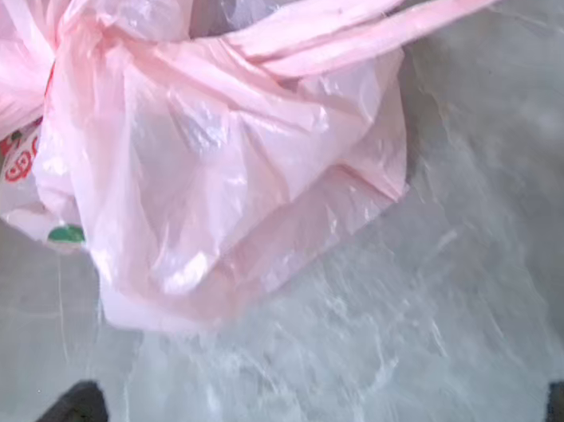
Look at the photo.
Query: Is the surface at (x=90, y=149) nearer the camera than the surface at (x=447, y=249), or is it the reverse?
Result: the surface at (x=90, y=149)
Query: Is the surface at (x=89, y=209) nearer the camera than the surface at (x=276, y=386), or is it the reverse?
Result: the surface at (x=89, y=209)
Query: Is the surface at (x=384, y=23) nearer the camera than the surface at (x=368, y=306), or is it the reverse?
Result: the surface at (x=384, y=23)
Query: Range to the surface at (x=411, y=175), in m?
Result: about 0.268 meters
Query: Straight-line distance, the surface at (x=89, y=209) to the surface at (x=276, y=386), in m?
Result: about 0.113 meters
